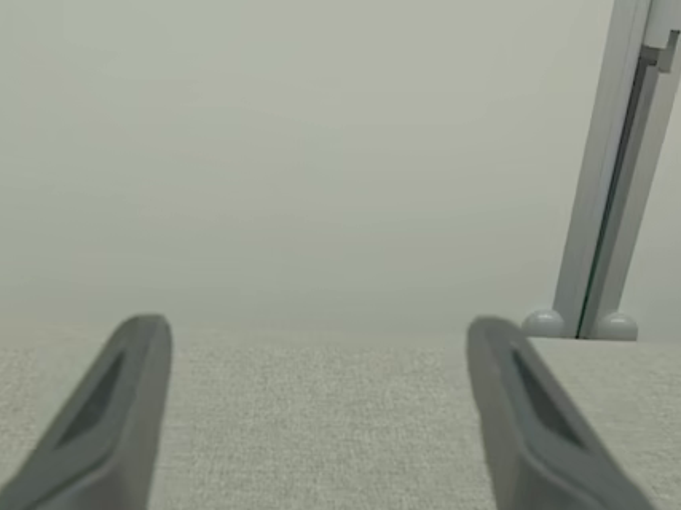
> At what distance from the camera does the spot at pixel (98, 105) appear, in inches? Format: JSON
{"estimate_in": 26.0}
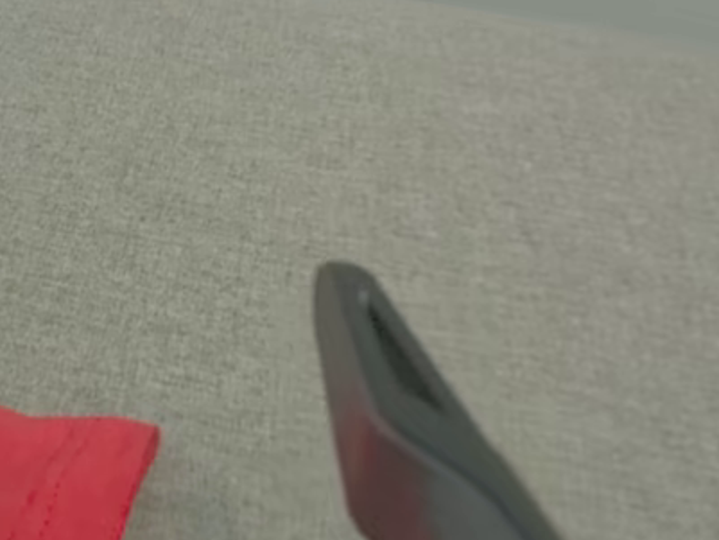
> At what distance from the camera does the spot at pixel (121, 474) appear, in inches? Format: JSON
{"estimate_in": 5.9}
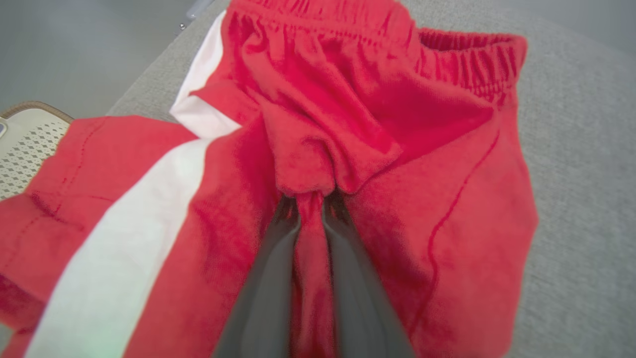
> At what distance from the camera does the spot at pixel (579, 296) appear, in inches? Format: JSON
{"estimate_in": 3.2}
